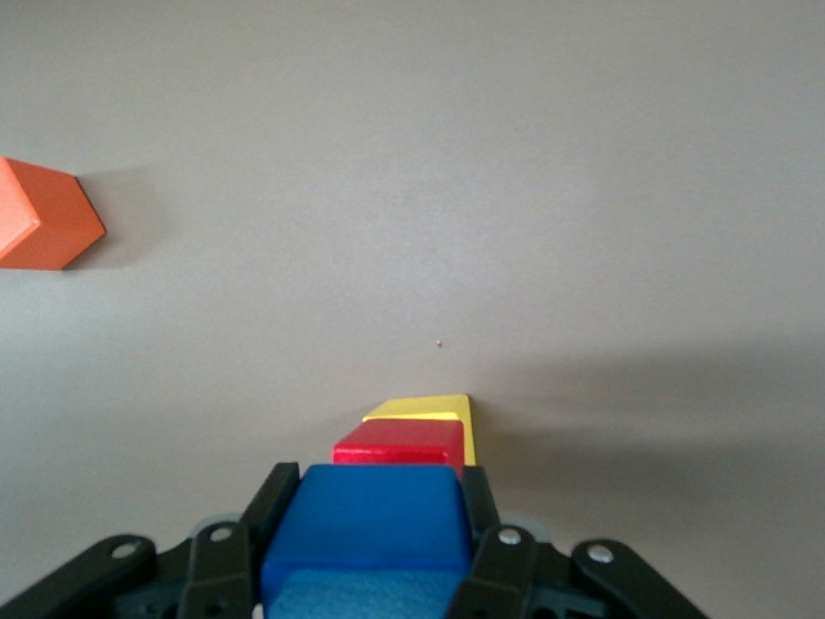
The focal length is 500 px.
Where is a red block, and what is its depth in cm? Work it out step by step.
Pixel: (379, 441)
Endpoints: (346, 436), (464, 448)
Size in the image = √((464 − 346)² + (448 − 436)²) = 119 px
Actual size ≈ 5.1 cm
Distance = focal length × actual size ÷ size in the image = 500 × 5.1 ÷ 119 = 21.4 cm
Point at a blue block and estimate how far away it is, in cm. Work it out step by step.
Pixel: (370, 540)
Endpoints: (272, 542), (467, 540)
Size in the image = √((467 − 272)² + (542 − 540)²) = 195 px
Actual size ≈ 4.9 cm
Distance = focal length × actual size ÷ size in the image = 500 × 4.9 ÷ 195 = 12.6 cm
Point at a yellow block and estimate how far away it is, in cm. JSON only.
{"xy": [436, 406], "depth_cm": 26.8}
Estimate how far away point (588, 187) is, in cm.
27.2
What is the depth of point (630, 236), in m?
0.27
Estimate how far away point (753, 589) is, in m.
0.26
